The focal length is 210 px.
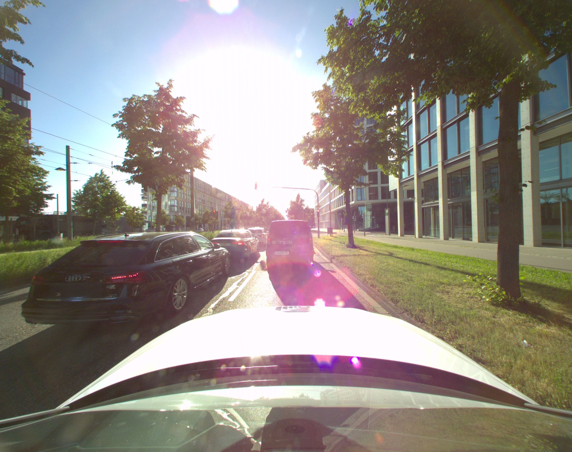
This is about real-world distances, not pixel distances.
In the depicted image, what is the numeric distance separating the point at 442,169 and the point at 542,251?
1183cm

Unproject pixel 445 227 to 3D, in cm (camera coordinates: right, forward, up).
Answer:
(1481, 2036, -24)

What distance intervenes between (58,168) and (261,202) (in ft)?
170

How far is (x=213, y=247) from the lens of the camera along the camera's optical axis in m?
5.98

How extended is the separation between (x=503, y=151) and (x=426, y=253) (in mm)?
8432

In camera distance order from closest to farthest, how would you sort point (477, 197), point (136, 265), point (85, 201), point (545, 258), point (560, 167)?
point (136, 265)
point (545, 258)
point (560, 167)
point (477, 197)
point (85, 201)

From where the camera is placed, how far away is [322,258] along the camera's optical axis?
33.7 feet

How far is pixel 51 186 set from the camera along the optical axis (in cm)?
2734

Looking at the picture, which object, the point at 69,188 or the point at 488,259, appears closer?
the point at 488,259

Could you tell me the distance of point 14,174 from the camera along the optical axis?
14.5 meters

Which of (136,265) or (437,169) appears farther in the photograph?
(437,169)

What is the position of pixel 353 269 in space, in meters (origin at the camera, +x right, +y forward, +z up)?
(2.02, 6.79, -1.40)

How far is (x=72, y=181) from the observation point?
63.2ft

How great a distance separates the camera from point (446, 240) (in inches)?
753

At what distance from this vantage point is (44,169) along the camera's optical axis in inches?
613

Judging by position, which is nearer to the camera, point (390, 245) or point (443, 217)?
point (390, 245)

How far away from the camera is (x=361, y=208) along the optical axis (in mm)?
53472

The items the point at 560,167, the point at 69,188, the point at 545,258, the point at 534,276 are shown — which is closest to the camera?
the point at 534,276

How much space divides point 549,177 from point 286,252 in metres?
18.8

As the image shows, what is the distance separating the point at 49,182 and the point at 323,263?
37.6 meters

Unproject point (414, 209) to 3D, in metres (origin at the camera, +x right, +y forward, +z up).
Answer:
(14.40, 24.65, 1.69)

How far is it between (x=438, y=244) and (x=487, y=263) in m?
9.15

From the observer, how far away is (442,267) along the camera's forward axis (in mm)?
6955
